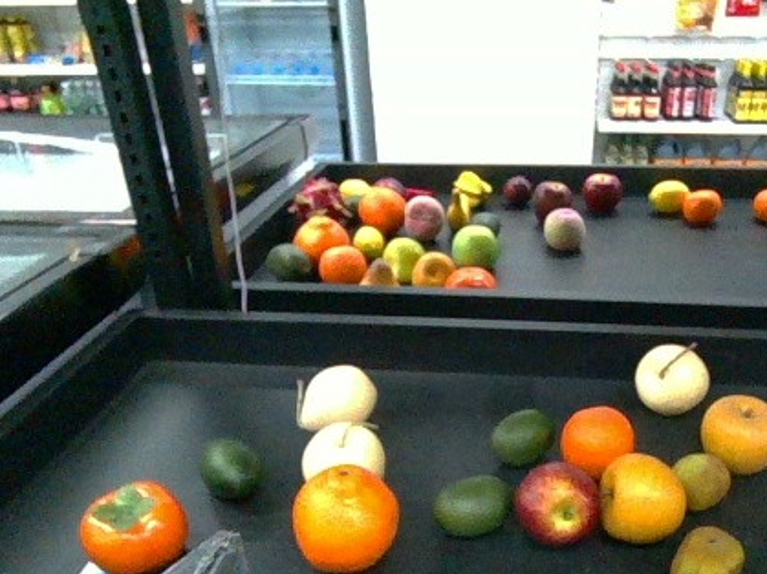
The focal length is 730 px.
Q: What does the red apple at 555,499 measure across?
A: A gripper closing on the red apple at 555,499 needs an opening of about 0.08 metres.
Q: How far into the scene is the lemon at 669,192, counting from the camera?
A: The depth of the lemon at 669,192 is 1.81 metres.
